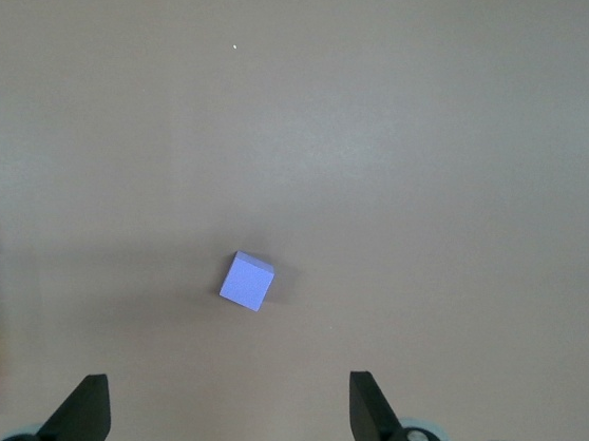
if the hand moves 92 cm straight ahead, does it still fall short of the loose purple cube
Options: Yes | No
No
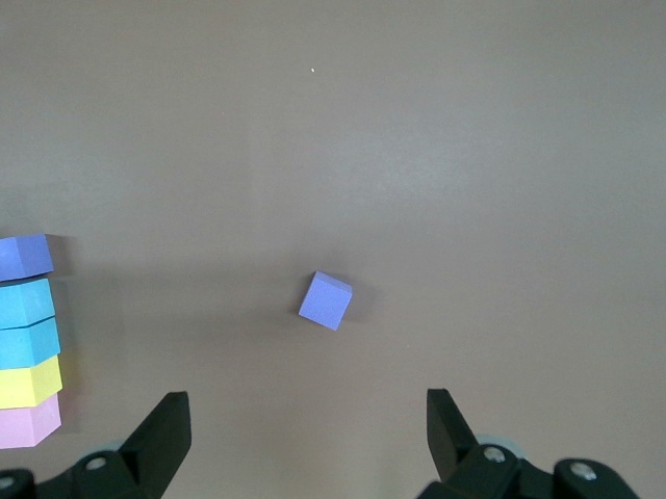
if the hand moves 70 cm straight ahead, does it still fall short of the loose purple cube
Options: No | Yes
No
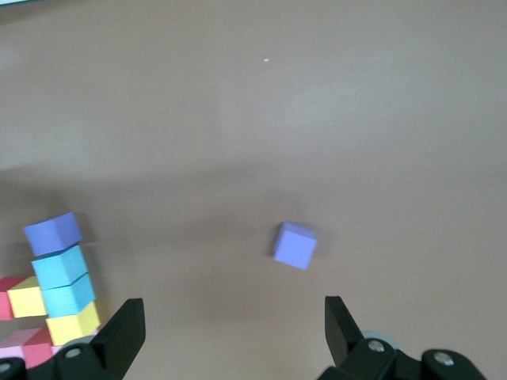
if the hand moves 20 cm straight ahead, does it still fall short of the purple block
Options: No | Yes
Yes
